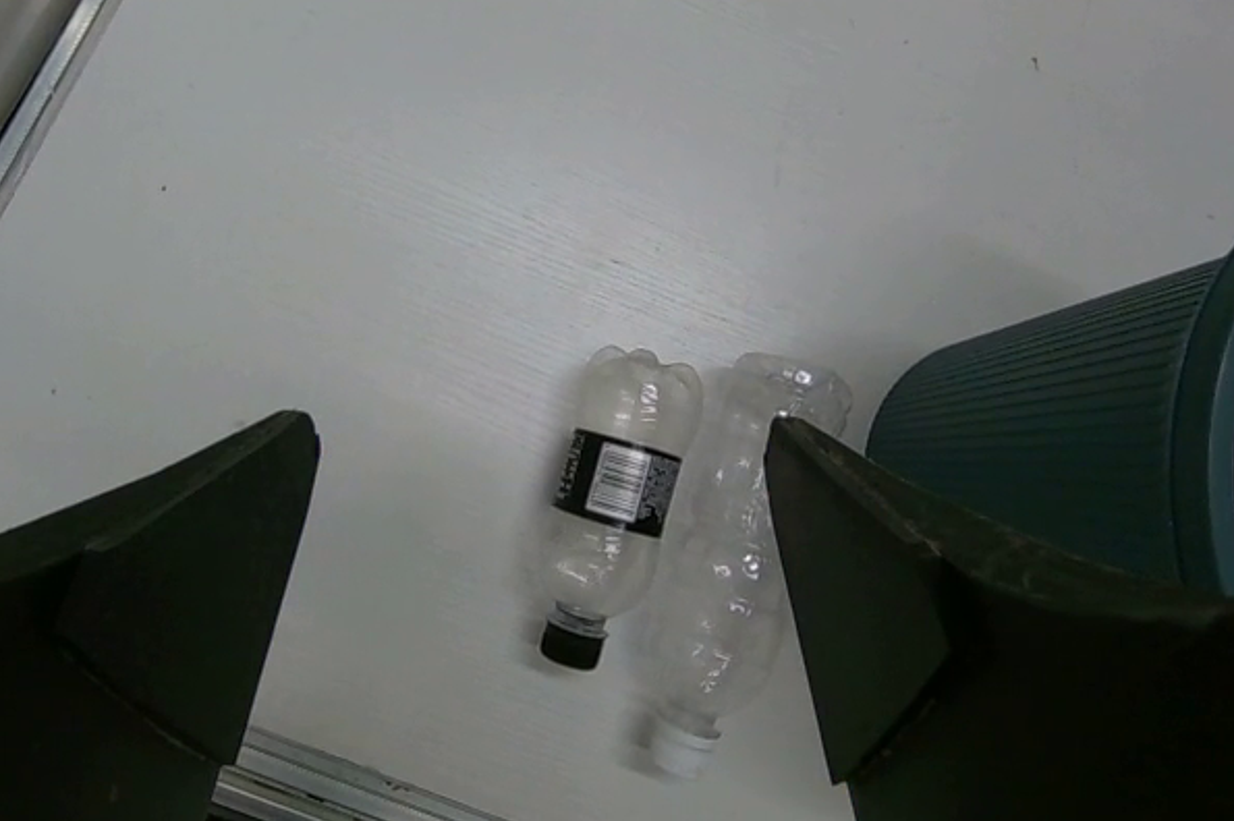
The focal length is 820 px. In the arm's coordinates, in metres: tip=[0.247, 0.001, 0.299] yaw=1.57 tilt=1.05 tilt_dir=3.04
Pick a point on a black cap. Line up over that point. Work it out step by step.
Black cap: pixel (573, 649)
Spot straight below the gripper: (460, 458)
Gap right in the picture ~ 0.054 m
Gap up in the picture ~ -0.091 m
Picture right, in the arm's axes = (cos(yaw), sin(yaw)) = (cos(1.57), sin(1.57)) = (0.001, 1.000)
Picture up, in the arm's axes = (-sin(yaw), cos(yaw)) = (-1.000, 0.001)
Move = gap right * picture right + gap up * picture up = 0.054 * (0.001, 1.000) + (-0.091) * (-1.000, 0.001) = (0.091, 0.054) m
Target = tip + move = (0.247, 0.001) + (0.091, 0.054) = (0.338, 0.055) m
Length of the move = sqrt(0.091**2 + 0.054**2) = 0.106 m
Lined up before the move (within 0.02 m)? 0.106 >= 0.02, so no
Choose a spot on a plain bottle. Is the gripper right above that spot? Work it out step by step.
Plain bottle: pixel (637, 415)
Spot straight below the gripper: (460, 458)
Gap right in the picture ~ 0.081 m
Gap up in the picture ~ 0.020 m
Picture right, in the arm's axes = (cos(yaw), sin(yaw)) = (cos(1.57), sin(1.57)) = (0.001, 1.000)
Picture up, in the arm's axes = (-sin(yaw), cos(yaw)) = (-1.000, 0.001)
Move = gap right * picture right + gap up * picture up = 0.081 * (0.001, 1.000) + 0.020 * (-1.000, 0.001) = (-0.020, 0.081) m
Target = tip + move = (0.247, 0.001) + (-0.020, 0.081) = (0.227, 0.082) m
Length of the move = sqrt((-0.020)**2 + 0.081**2) = 0.083 m
Lined up (within 0.02 m)? 0.083 >= 0.02, so no
